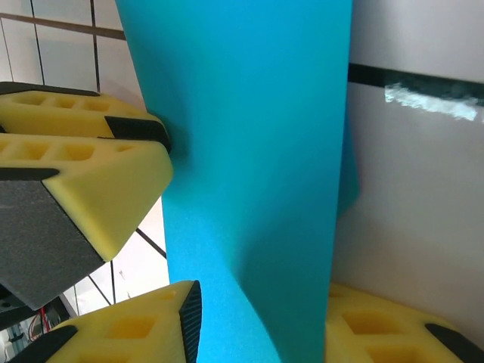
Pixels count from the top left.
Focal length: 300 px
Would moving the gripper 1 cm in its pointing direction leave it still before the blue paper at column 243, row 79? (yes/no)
Yes.
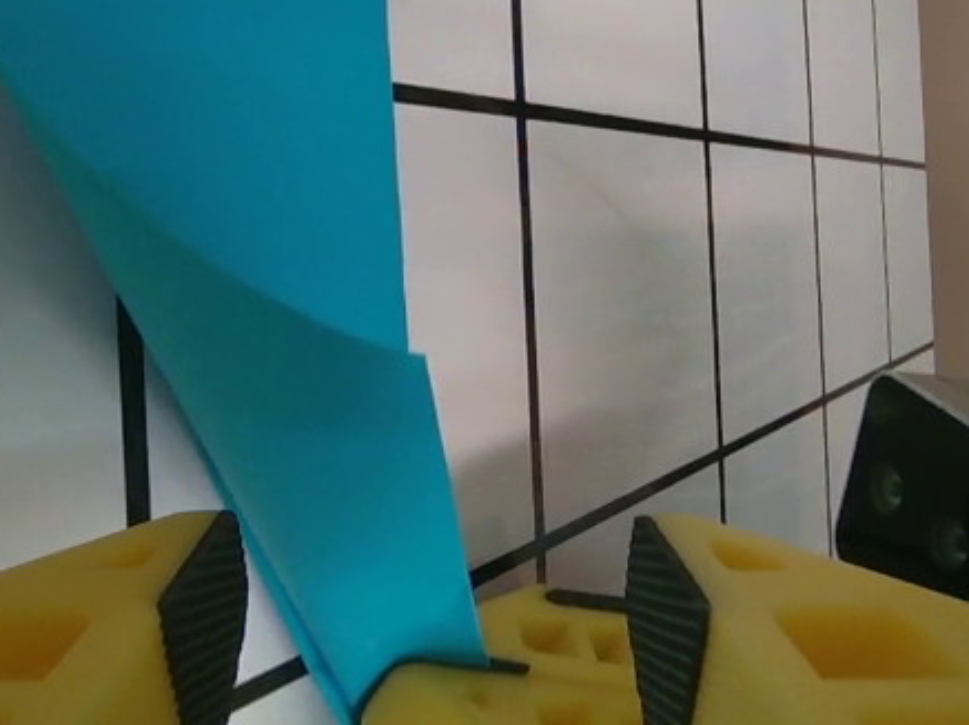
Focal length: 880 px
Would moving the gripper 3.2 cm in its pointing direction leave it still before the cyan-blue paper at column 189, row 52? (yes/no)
Yes.
